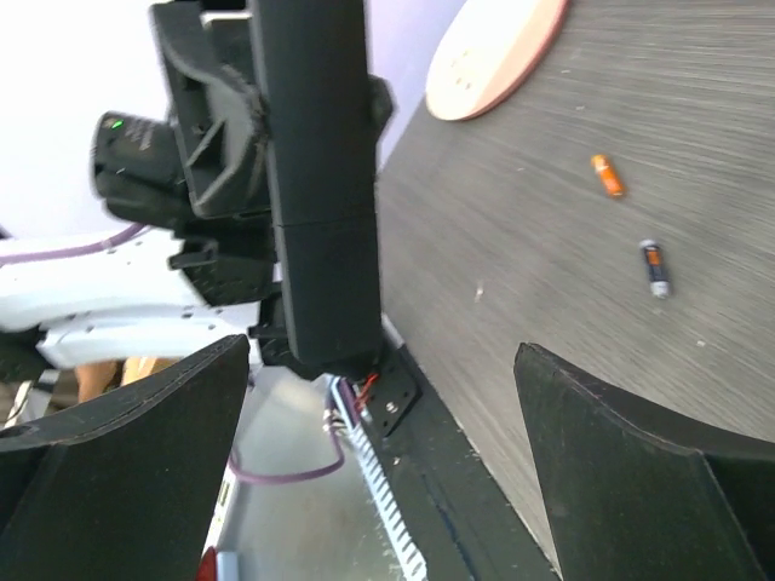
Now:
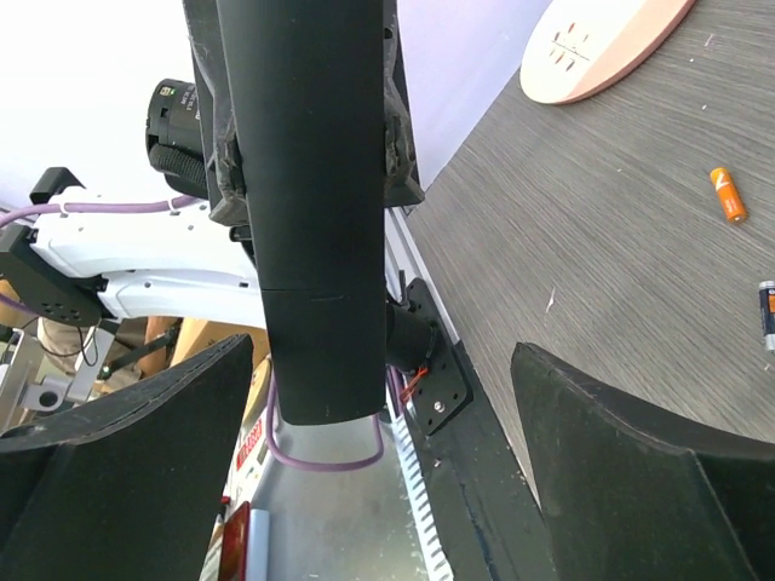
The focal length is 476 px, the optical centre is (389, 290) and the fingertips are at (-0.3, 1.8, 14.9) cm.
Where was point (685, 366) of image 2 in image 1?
[597, 324]
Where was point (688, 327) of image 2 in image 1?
[594, 291]
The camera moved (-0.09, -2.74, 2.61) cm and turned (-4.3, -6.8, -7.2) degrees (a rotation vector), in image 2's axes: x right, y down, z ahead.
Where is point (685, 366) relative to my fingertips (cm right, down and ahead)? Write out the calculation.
Match in image 1: (597, 324)
Lens distortion: small
With the camera's turn undone = (597, 324) rotated by (4.3, 6.8, 7.2) degrees = (663, 320)
Disparity in y = 320 - 366 = -46 px
Pixels from centre = 320 - 290 = 30 px
Depth = (focal length × move down - pixels from centre × move ahead) / disparity = (476 × (-2.74) - 30 × 2.61) / (-46) = (-1304.24 - 78.3) / (-46) = -1382.54 / (-46) = 30.1 cm
Right of the camera ≈ 19.0 cm
Down from the camera ≈ 4.9 cm
Offset = (right, down, depth) - fingertips = (19.0, 4.9, 30.1) - (-0.3, 1.8, 14.9) = (19.3, 3.1, 15.2) cm
Between the fingers? no
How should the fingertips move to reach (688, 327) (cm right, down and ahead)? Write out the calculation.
Match in image 1: (594, 291)
Lens distortion: small
With the camera's turn undone = (594, 291) rotated by (4.3, 6.8, 7.2) degrees = (665, 285)
Disparity in y = 285 - 327 = -42 px
Pixels from centre = 285 - 290 = -5 px
Depth = (focal length × move down - pixels from centre × move ahead) / disparity = (476 × (-2.74) - (-5) × 2.61) / (-42) = (-1304.24 - (-13.05)) / (-42) = -1291.19 / (-42) = 30.7 cm
Right of the camera ≈ 19.5 cm
Down from the camera ≈ 2.4 cm
Offset = (right, down, depth) - fingertips = (19.5, 2.4, 30.7) - (-0.3, 1.8, 14.9) = (19.8, 0.6, 15.8) cm
Between the fingers? no
